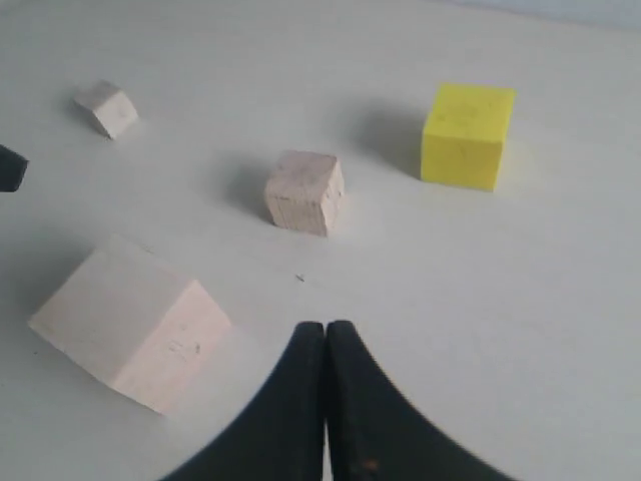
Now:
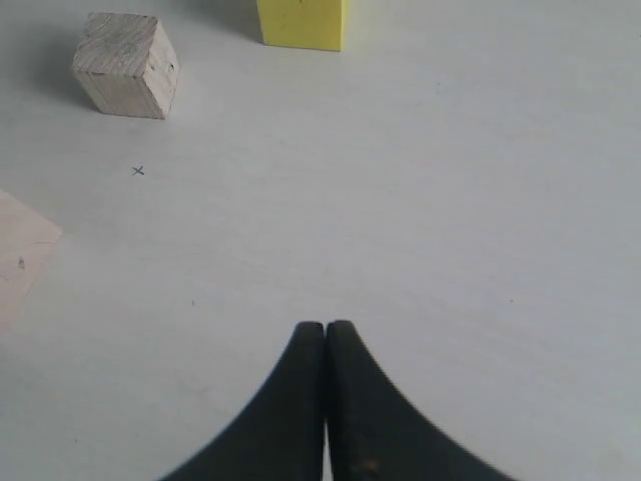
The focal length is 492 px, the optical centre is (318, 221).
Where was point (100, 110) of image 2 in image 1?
[275, 224]
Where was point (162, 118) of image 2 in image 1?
[325, 235]
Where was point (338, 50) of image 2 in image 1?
[491, 190]
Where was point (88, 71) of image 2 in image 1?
[277, 196]
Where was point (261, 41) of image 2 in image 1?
[419, 178]
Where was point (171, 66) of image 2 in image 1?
[339, 194]
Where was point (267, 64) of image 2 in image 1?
[422, 198]
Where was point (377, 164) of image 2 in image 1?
[524, 303]
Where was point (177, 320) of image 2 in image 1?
hidden
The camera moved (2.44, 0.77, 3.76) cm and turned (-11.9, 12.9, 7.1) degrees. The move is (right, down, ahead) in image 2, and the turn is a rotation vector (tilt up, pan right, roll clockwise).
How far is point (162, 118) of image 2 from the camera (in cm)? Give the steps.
Same point in image 1: (325, 235)
Lens distortion: small
With the camera's turn undone = (325, 235) rotated by (11.9, -12.9, -7.1) degrees = (207, 137)
Disparity in x = 207 − 162 = 45 px
Pixels from centre = 207 − 318 = -111 px
Depth = (focal length × move right − pixels from centre × move ahead) / disparity = (492 × 2.44 − (-111) × 3.76) / 45 = (1200.48 − (-417.36)) / 45 = 1617.84 / 45 = 36.0 cm
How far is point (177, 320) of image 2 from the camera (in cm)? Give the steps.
Same point in image 1: hidden, so can't triangulate
Depth by eye ≈ 31.1 cm
